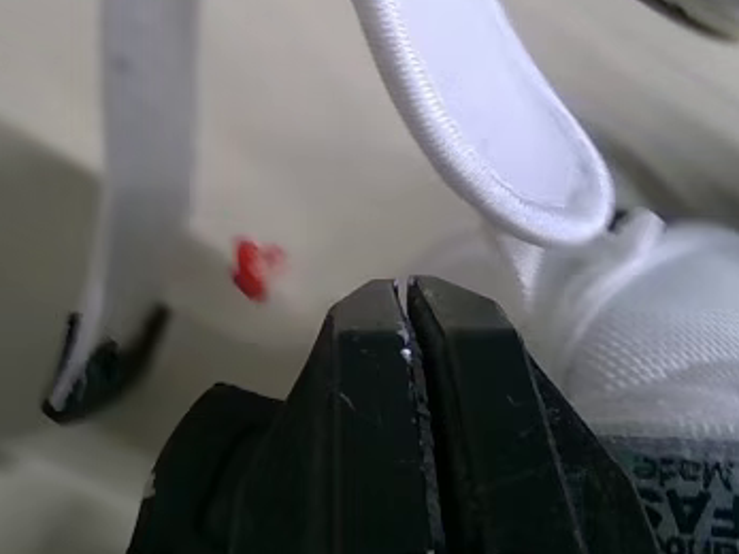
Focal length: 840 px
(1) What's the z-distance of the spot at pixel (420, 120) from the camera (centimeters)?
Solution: 8.3
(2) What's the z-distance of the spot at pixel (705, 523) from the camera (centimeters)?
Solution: 7.6
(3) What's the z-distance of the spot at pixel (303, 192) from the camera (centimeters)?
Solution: 17.0
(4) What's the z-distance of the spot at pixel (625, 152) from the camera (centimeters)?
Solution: 24.3
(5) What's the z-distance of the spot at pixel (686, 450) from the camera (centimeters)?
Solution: 8.0
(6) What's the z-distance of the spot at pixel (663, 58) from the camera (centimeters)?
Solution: 29.1
